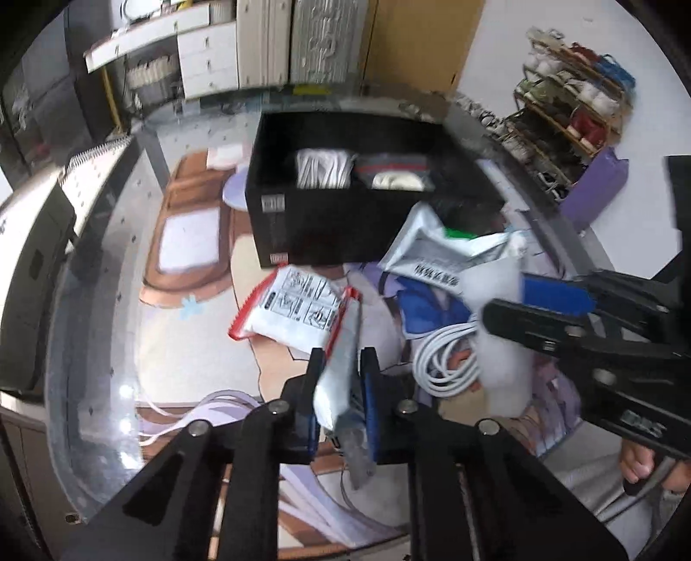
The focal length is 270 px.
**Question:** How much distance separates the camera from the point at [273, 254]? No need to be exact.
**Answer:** 18 centimetres

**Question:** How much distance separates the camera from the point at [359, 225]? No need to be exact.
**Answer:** 16 centimetres

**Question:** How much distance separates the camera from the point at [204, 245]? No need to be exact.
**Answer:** 19 centimetres

